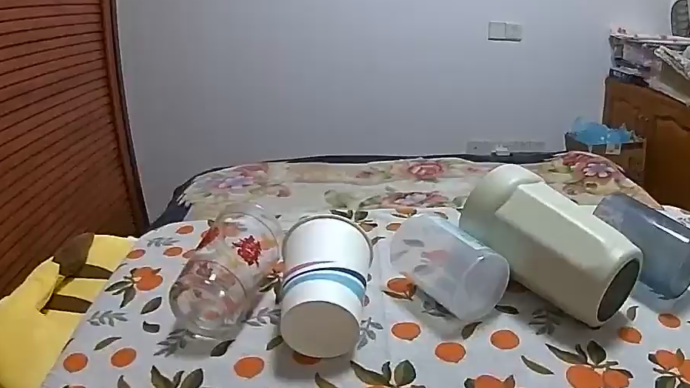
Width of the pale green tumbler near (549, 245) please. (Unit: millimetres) I'd put it at 76 millimetres.
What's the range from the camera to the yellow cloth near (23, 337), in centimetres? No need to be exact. The yellow cloth near (23, 337) sits about 39 centimetres away.
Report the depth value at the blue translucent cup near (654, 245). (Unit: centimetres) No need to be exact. About 37 centimetres.
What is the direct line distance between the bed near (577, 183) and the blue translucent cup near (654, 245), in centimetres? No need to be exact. Estimated: 108 centimetres.
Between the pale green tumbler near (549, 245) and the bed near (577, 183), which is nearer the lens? Closer: the pale green tumbler
